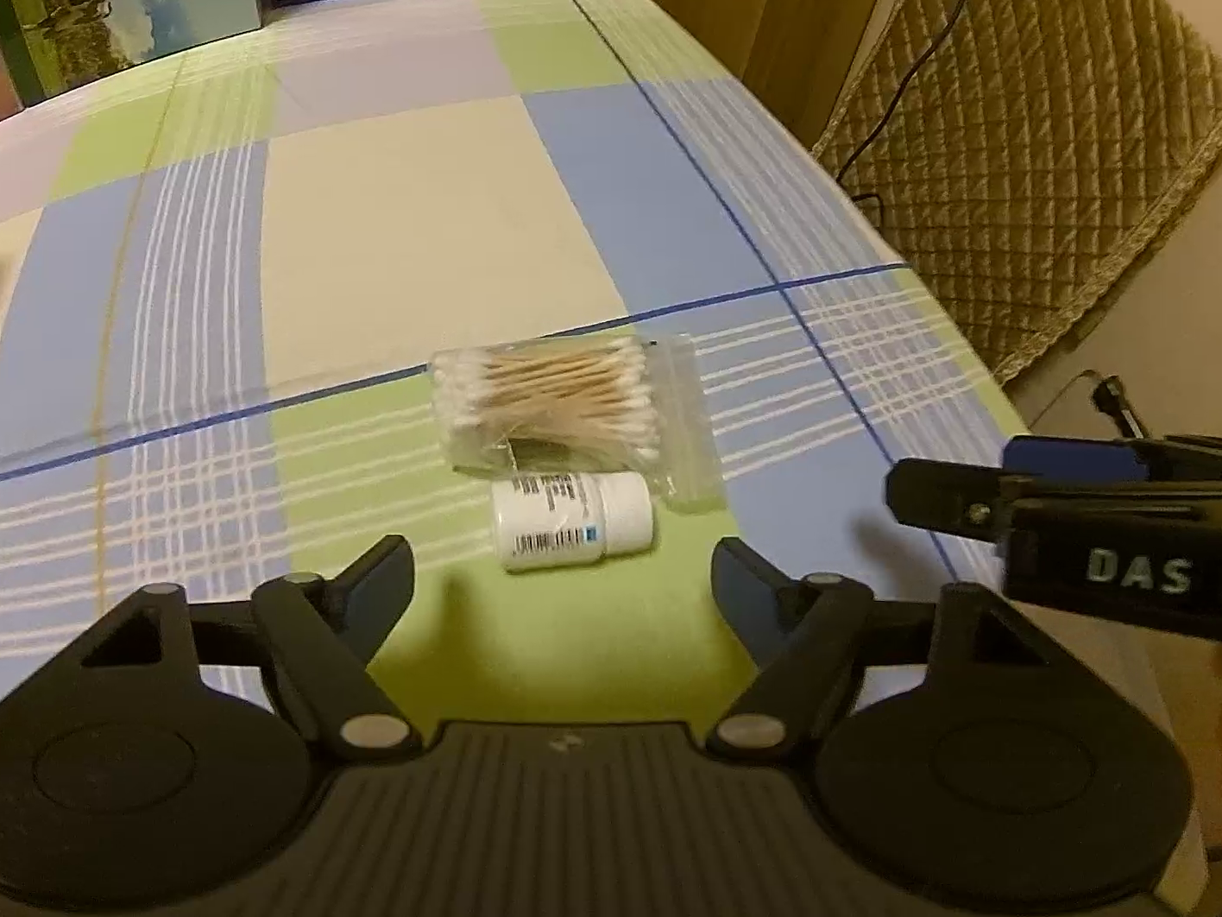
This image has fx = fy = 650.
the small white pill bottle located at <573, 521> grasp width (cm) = 2.8
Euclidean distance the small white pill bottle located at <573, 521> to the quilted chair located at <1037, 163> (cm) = 65.0
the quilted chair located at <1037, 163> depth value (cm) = 50.8
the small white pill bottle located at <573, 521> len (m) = 0.049
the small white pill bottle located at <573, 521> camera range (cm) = 18.4
